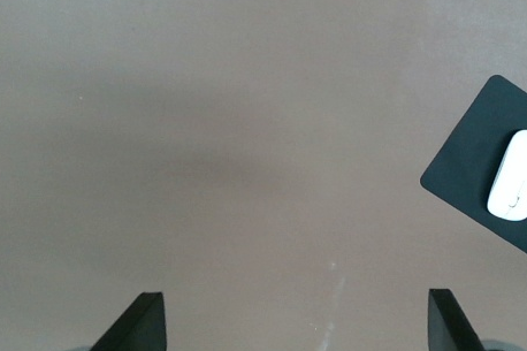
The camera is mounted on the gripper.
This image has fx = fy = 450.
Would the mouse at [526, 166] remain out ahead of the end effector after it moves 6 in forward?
Yes
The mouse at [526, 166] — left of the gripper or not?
No
